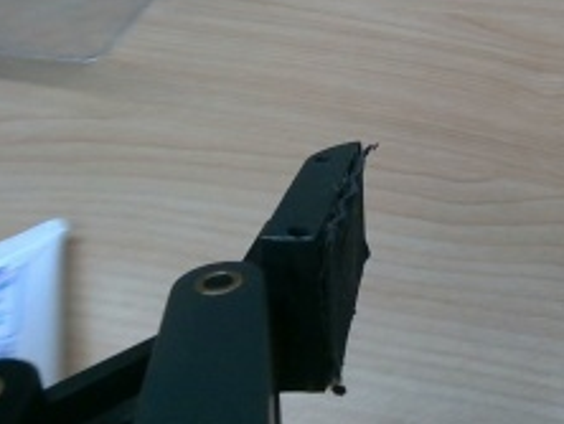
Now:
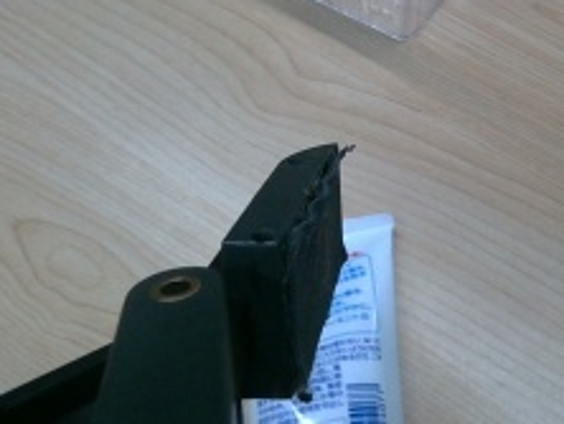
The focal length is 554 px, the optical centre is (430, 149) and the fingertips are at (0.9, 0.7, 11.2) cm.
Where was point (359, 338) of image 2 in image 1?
out of view
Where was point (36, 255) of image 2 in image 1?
out of view
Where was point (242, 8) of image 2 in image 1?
out of view
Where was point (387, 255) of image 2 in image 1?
[50, 260]
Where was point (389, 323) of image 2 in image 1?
[46, 328]
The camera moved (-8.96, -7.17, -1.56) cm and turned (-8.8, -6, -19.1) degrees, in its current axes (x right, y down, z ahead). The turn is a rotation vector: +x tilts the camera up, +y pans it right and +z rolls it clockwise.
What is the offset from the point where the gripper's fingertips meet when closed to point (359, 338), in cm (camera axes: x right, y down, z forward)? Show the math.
Match in image 1: out of view, so can't triangulate
Depth ≈ 18.1 cm
Right of the camera = (x - centre x) × depth / focal length = (359 - 430) × 18.1 / 554 = -2.3 cm
Down from the camera = (y - centre y) × depth / focal length = (338 - 149) × 18.1 / 554 = 6.2 cm
Offset = (right, down, depth) - fingertips = (-2.3, 6.2, 18.1) - (0.9, 0.7, 11.2) = (-3.2, 5.5, 6.9) cm
Would the fingertips close on that exact spot? no
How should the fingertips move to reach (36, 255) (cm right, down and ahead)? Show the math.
Match in image 1: out of view, so can't triangulate
Depth ≈ 20.7 cm
Right of the camera ≈ -14.9 cm
Down from the camera ≈ 4.0 cm
Offset = (right, down, depth) - fingertips = (-14.9, 4.0, 20.7) - (0.9, 0.7, 11.2) = (-15.8, 3.3, 9.5) cm
Would the fingertips close on that exact spot? no
